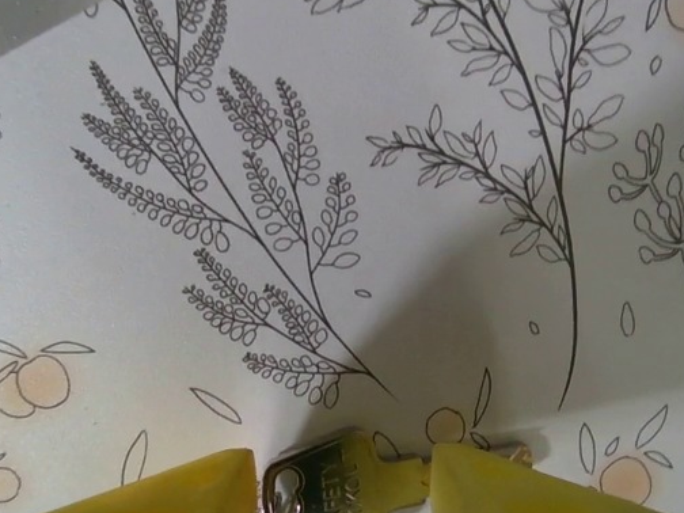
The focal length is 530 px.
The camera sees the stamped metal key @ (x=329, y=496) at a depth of 9.5 centimetres.
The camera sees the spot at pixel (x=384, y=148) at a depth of 9.3 centimetres.
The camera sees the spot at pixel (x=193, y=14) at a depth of 8.6 centimetres.
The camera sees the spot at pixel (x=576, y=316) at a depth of 10.2 centimetres.
